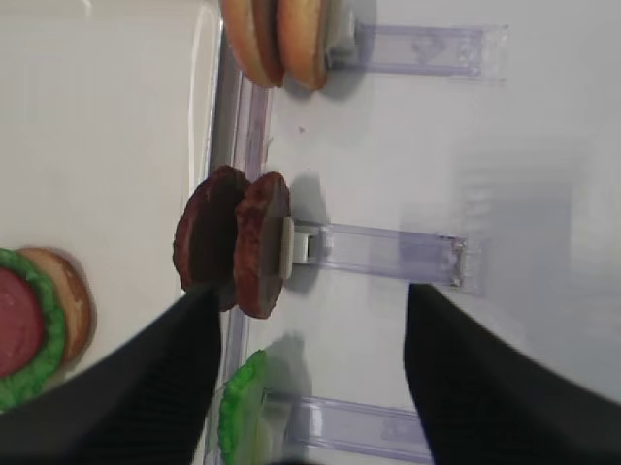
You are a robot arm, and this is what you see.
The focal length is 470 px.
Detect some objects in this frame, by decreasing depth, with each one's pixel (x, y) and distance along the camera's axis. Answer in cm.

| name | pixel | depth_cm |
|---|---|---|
| white tray | [107, 106] | 36.7 |
| toy burger bun | [72, 294] | 35.1 |
| clear plastic dispenser rail | [376, 431] | 33.7 |
| clear plastic dispenser rail | [409, 257] | 33.4 |
| clear plastic dispenser rail | [464, 52] | 32.9 |
| brown toy meat patty | [205, 239] | 27.1 |
| brown toy meat patty | [265, 204] | 26.1 |
| toy burger bun | [302, 24] | 25.8 |
| toy burger bun | [249, 25] | 25.6 |

